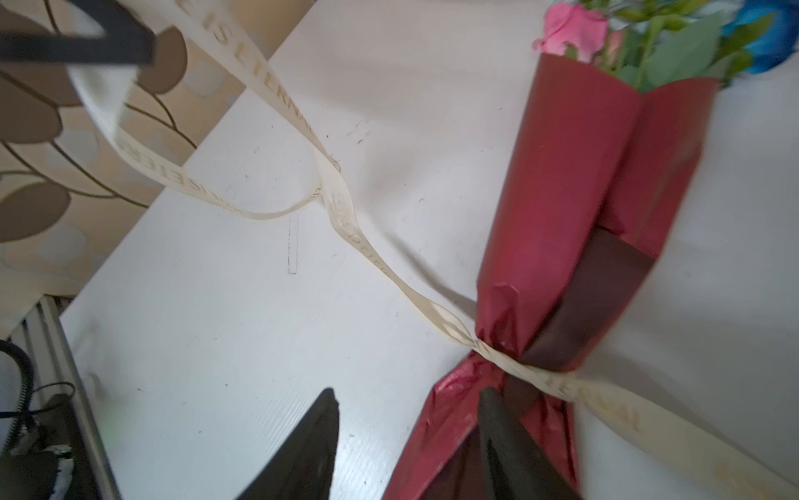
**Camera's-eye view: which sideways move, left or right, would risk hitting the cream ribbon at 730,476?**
right

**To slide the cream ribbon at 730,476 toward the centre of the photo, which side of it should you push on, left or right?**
right

